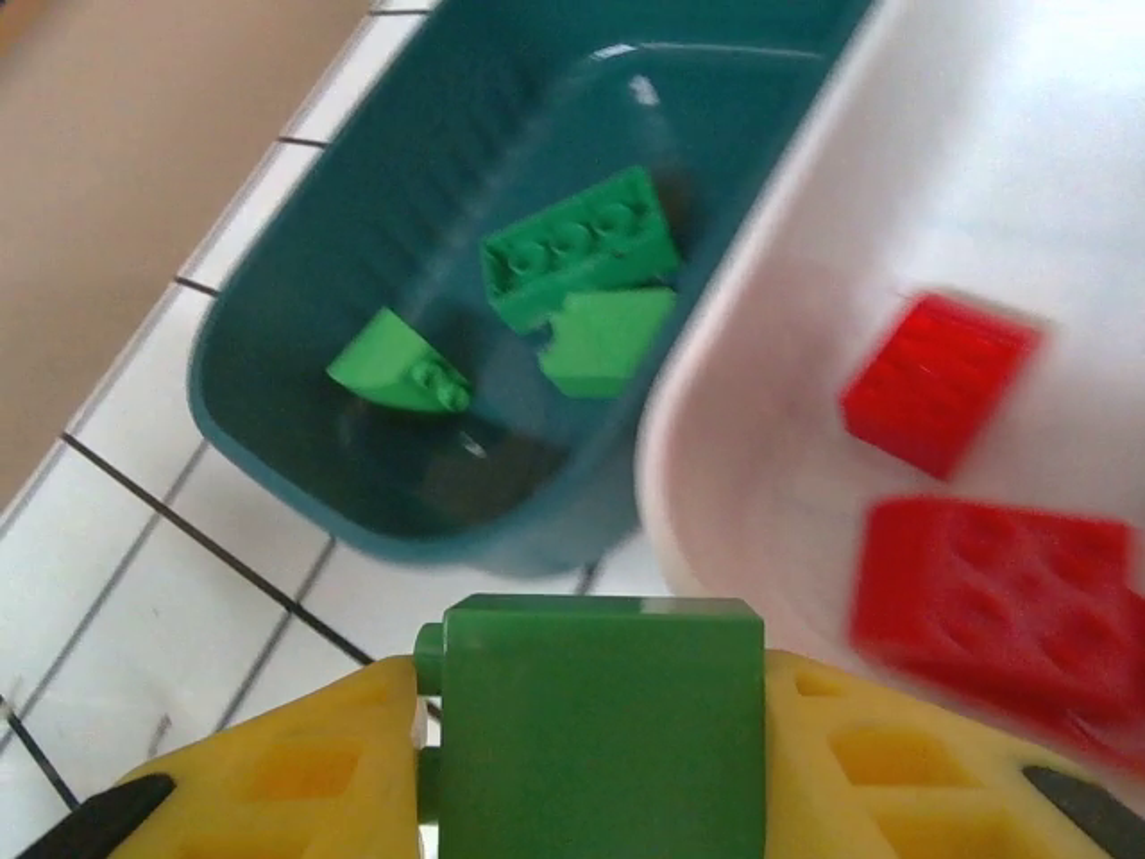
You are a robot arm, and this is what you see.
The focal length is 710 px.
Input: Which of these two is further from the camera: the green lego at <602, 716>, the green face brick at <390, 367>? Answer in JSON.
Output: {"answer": "green face brick"}
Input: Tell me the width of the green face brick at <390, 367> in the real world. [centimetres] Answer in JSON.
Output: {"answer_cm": 3.8}
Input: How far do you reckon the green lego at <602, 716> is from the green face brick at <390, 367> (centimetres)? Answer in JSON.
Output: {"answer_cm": 17.7}
